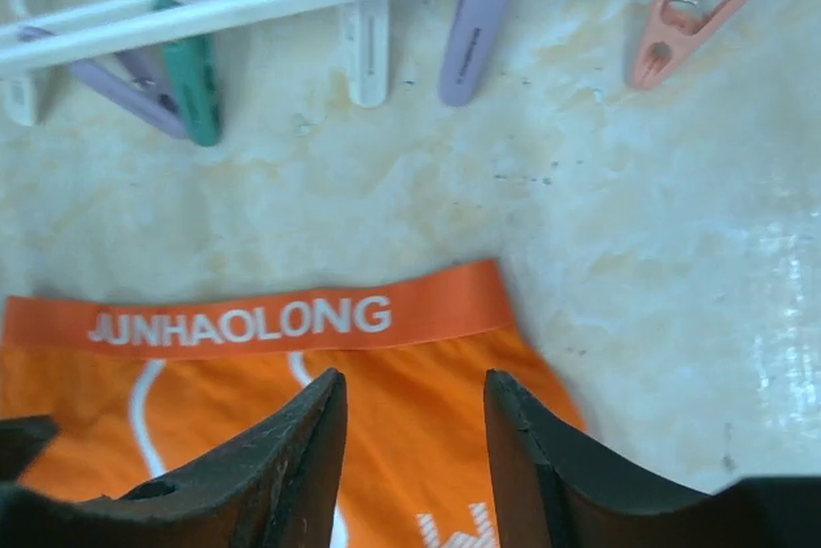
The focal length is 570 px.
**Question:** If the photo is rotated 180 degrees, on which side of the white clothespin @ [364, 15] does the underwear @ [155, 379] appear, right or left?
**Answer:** right

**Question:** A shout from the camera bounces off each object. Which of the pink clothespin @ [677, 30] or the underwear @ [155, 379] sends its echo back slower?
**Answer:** the underwear

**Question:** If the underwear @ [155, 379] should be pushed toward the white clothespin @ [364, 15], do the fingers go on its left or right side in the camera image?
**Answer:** left

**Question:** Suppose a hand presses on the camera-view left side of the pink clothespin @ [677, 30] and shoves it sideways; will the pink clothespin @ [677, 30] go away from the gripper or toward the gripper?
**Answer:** away from the gripper

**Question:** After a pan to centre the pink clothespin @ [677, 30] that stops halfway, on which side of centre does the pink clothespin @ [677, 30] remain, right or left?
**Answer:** right

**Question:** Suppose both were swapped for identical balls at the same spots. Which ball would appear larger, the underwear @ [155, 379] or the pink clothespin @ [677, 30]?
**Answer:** the pink clothespin

